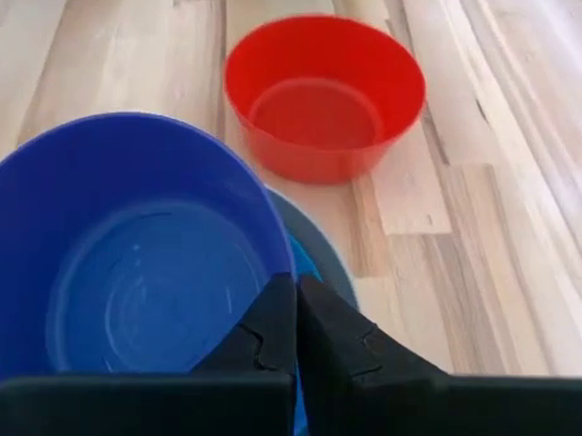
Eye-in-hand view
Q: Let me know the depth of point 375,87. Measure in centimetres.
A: 29.0 cm, roughly.
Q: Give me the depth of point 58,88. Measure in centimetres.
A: Depth: 28.9 cm.
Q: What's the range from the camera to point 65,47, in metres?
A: Estimated at 0.312 m.
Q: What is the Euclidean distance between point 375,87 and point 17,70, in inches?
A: The distance is about 10.4 in.
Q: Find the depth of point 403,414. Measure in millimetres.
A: Around 43 mm.
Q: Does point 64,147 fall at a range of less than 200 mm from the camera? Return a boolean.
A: true
